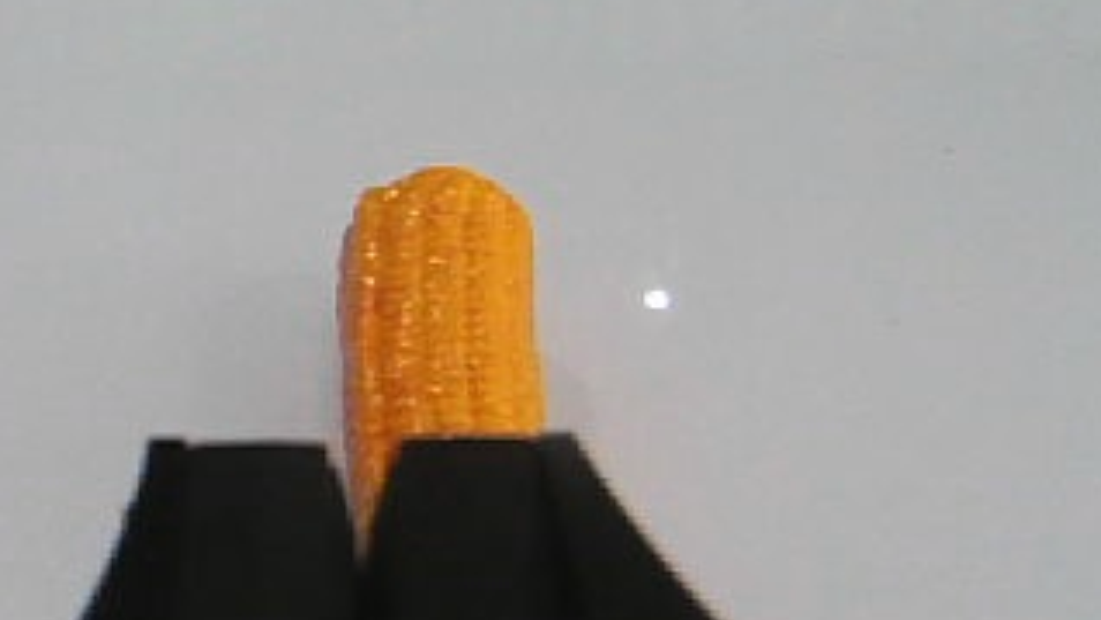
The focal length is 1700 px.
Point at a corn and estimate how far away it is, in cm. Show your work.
Location: (441, 303)
Edges: (342, 357), (539, 347)
Apparent span = √((539 − 342)² + (357 − 347)²) = 197 px
Physical span ≈ 4.2 cm
Distance = focal length × physical span ÷ apparent span = 1700 × 4.2 ÷ 197 = 36.2 cm
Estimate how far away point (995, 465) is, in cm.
36.8
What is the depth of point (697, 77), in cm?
52.8
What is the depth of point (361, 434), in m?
0.341
